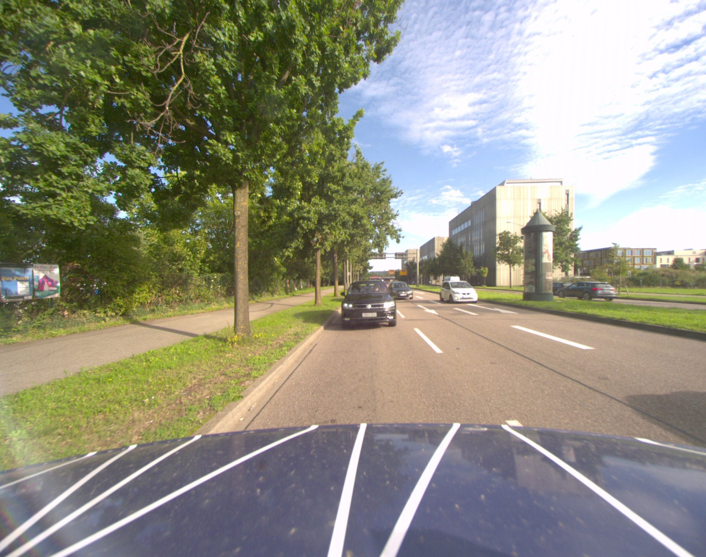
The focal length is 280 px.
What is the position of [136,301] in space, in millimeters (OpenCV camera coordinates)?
(-7188, 782, 9509)

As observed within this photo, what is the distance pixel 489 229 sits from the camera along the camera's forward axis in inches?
2654

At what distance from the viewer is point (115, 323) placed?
9086 mm

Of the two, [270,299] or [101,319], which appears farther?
[270,299]

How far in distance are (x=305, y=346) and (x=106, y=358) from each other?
4005 mm

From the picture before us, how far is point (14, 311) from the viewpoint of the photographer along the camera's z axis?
6706 millimetres

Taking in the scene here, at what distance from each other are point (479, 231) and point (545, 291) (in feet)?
213

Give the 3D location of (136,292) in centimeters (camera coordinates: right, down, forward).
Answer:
(-738, 50, 979)

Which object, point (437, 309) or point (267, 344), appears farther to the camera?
point (437, 309)

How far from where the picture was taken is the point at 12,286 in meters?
6.60

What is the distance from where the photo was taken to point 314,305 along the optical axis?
728 inches

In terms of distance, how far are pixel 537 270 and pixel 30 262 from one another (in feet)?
66.4

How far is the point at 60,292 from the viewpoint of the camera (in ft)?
26.1

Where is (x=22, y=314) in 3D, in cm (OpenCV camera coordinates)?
(-763, 83, 672)

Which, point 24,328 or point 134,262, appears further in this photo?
point 134,262

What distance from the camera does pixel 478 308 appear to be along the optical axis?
1494cm

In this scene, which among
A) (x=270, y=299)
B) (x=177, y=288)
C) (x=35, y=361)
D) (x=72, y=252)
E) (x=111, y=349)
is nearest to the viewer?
(x=35, y=361)

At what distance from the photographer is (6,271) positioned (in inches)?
255

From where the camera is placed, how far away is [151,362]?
5.43 metres

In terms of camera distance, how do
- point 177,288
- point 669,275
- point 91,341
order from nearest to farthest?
point 91,341, point 177,288, point 669,275

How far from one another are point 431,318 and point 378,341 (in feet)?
16.0

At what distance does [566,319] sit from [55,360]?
576 inches

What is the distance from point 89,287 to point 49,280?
1107mm
